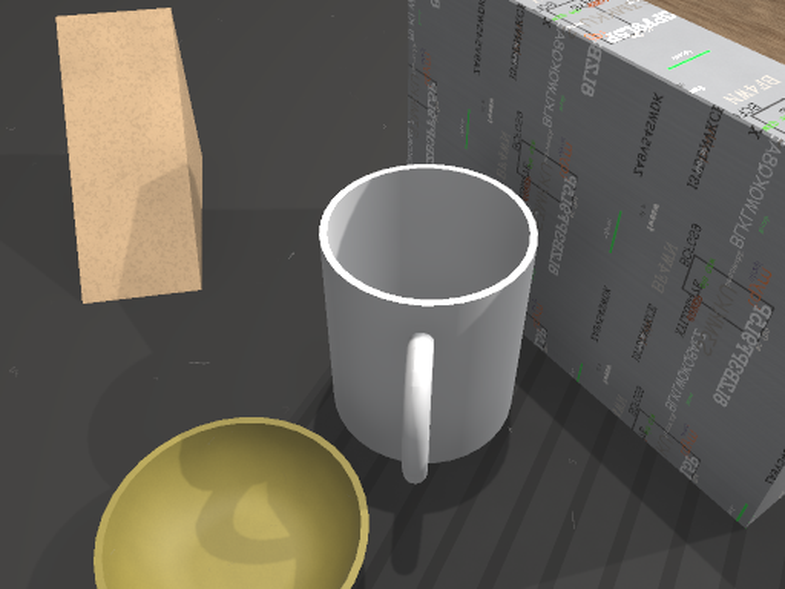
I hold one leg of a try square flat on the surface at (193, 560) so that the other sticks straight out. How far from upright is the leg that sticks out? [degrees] 0 deg
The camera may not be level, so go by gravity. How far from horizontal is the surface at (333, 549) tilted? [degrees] 44 deg
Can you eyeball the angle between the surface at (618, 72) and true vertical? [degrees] 0 deg
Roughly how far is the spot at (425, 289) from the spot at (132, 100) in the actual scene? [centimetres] 20cm
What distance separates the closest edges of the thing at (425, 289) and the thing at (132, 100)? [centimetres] 10cm
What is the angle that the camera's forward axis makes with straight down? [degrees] 45 deg
